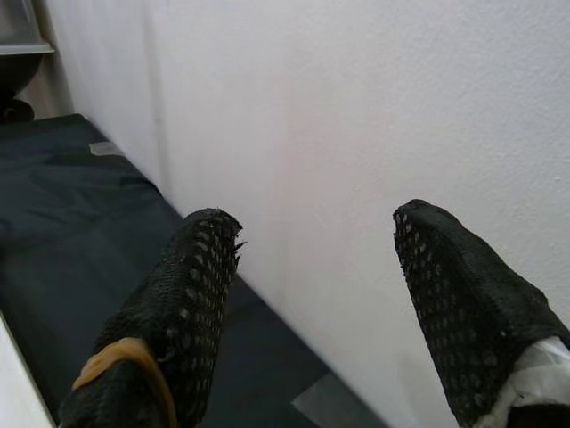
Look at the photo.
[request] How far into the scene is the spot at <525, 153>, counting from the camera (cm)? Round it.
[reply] 22cm
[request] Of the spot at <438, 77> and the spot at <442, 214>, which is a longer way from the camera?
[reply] the spot at <438, 77>
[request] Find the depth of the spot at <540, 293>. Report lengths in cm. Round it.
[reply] 7cm
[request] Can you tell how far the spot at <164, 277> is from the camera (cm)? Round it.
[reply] 7cm
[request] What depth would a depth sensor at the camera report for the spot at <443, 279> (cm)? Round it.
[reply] 7cm
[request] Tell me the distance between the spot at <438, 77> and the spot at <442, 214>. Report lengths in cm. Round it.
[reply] 20cm
